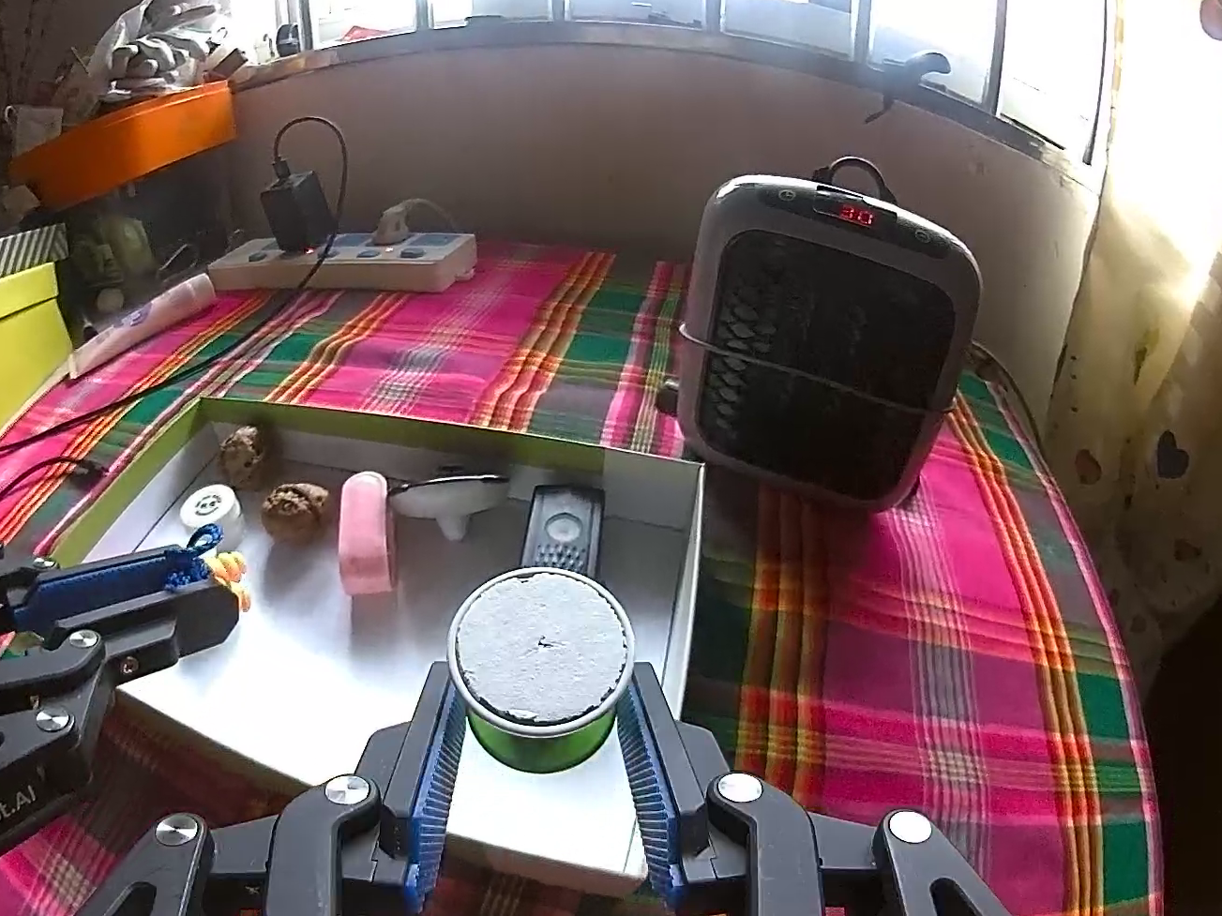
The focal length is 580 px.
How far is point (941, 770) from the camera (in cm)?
15.0
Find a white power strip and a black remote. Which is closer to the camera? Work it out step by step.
White power strip: at (432, 258), depth ≈ 39.1 cm
Black remote: at (563, 537), depth ≈ 19.7 cm
Comparison: 19.7 < 39.1
Closer to the camera: black remote
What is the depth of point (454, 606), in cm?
20.4
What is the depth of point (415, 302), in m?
0.39
